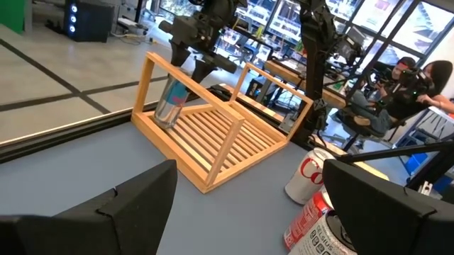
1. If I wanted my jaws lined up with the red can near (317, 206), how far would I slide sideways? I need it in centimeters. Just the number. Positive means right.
12
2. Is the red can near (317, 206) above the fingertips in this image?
no
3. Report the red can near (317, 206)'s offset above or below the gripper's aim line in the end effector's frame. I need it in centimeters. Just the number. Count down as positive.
17
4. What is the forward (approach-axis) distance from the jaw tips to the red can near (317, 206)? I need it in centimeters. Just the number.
19
